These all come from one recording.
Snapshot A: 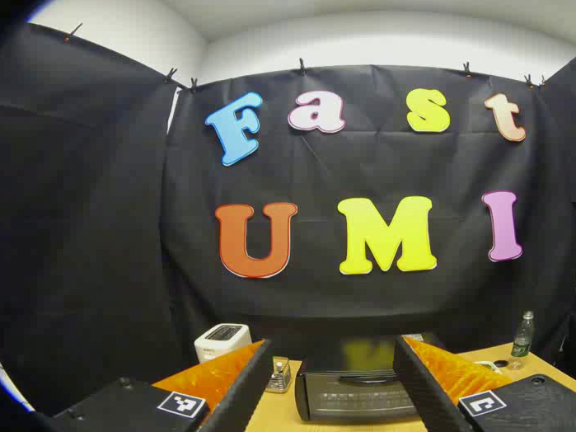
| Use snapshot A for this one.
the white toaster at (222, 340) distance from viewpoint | 0.63 m |
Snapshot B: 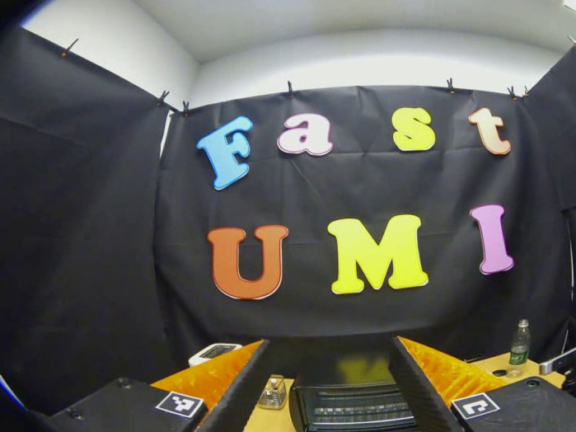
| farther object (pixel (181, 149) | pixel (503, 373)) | Pixel (181, 149) |
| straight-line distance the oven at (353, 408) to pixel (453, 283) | 0.56 m |
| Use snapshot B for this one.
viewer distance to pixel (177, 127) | 1.18 m |
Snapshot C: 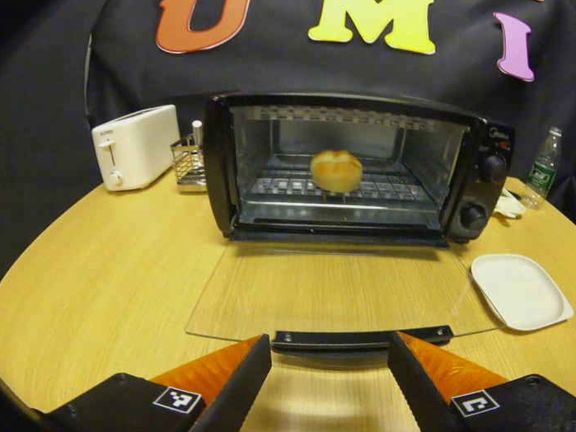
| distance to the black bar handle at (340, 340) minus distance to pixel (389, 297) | -0.06 m |
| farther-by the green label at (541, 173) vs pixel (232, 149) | 0.08 m |
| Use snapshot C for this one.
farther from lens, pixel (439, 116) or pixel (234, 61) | Pixel (234, 61) |
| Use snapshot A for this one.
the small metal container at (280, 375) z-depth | 0.60 m |
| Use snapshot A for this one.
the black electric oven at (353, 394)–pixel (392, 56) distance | 1.56 m |
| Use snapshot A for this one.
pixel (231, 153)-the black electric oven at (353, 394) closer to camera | The black electric oven at (353, 394) |
